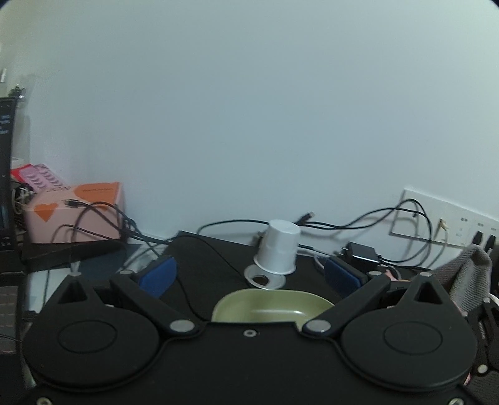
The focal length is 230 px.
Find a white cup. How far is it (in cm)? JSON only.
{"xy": [276, 256], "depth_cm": 34.4}
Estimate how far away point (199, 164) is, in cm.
41.9
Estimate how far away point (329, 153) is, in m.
0.389
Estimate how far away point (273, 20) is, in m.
0.328
